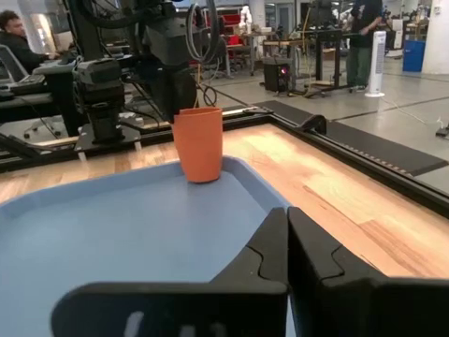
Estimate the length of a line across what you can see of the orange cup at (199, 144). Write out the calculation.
True span ≈ 7.1 cm
Edges: (175, 144), (222, 144)
Span in pixels = 222 - 175 = 47 px
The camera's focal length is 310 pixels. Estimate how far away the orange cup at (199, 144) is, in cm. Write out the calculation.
Distance from the camera = focal length * true span / span in pixels = 310 * 7.1 / 47 = 46.8 cm
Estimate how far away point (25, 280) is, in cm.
32.1
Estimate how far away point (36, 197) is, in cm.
45.1
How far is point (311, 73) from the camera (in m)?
4.908
